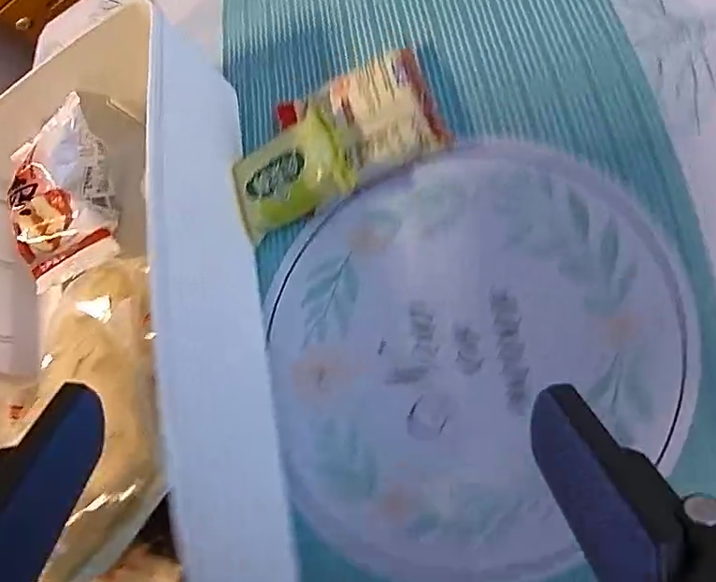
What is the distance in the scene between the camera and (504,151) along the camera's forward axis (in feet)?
0.801

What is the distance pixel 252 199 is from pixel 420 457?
0.146 metres

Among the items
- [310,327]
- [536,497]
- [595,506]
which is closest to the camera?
[595,506]

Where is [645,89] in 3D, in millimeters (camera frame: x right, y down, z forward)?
(130, -86, 221)

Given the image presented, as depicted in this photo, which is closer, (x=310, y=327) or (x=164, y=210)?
(x=164, y=210)

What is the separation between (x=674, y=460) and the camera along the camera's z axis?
192 mm

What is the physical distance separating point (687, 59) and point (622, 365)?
14.0cm

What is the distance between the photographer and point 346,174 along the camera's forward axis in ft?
0.873

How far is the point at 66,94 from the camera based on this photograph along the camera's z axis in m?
0.306

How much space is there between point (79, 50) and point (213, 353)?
192 mm

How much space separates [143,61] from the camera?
294mm

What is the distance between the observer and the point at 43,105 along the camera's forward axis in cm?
31.0

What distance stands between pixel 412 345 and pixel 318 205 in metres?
0.083

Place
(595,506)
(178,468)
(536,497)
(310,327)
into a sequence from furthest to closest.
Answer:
(310,327)
(536,497)
(178,468)
(595,506)

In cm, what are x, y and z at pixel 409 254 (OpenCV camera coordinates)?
(2.3, -1.6, 25.4)

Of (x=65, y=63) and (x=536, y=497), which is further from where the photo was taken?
(x=65, y=63)

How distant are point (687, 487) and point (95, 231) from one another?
32.8 centimetres

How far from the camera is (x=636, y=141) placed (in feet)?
0.721

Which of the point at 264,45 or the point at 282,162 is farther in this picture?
the point at 264,45

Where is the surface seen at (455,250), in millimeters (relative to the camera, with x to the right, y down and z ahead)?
(42, -17, 246)

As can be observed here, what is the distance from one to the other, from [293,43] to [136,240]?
0.488 ft

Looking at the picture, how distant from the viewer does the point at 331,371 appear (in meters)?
0.258

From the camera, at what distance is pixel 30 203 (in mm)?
306
